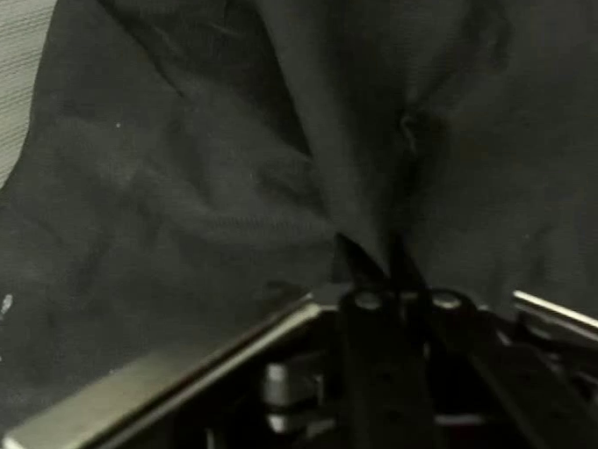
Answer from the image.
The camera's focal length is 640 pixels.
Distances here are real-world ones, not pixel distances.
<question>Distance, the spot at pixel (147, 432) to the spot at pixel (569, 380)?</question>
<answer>7.4 cm</answer>
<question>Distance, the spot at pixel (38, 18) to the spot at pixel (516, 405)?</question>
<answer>30.8 cm</answer>
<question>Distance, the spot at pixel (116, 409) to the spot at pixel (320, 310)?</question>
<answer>4.6 cm</answer>
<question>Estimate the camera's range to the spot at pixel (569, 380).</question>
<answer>11.7 cm</answer>
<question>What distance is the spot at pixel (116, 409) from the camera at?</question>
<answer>9.4 cm</answer>
